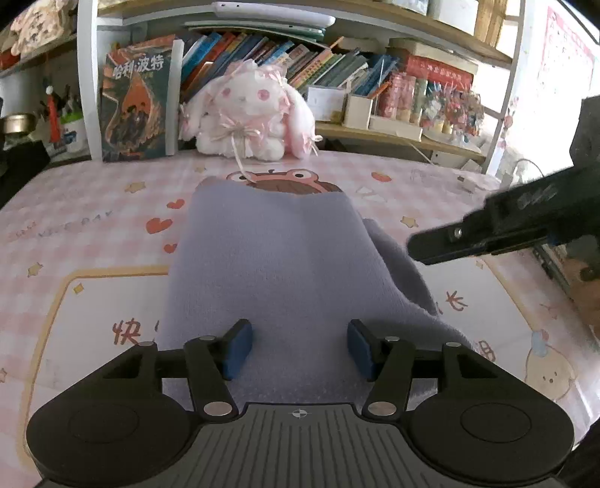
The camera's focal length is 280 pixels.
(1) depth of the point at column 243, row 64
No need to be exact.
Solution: Approximately 36 centimeters.
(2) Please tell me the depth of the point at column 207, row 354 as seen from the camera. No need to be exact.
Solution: Around 9 centimeters.
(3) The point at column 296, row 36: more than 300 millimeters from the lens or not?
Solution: yep
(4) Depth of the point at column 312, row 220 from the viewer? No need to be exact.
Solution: Looks like 23 centimeters.
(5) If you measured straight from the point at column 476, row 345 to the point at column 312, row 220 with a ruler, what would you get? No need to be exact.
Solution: Close to 19 centimeters.
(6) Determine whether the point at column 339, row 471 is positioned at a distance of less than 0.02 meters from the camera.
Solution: nope
